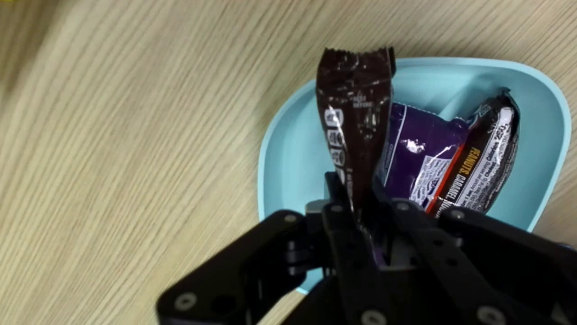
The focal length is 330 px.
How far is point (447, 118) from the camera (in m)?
0.218
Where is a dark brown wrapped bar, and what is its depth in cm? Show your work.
Position in the image: (358, 90)
Endpoints: (322, 128), (387, 133)
Size in the image = sqrt((387 - 322)^2 + (133 - 128)^2) = 65 px
Physical size ≈ 2.5 cm
Depth = focal length * physical size / size in the image = 330 * 2.5 / 65 = 12.7 cm
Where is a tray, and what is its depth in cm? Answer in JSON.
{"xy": [286, 158], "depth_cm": 23.2}
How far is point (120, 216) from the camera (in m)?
0.256
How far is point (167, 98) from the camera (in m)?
0.210
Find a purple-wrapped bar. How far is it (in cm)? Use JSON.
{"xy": [415, 151], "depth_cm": 19.4}
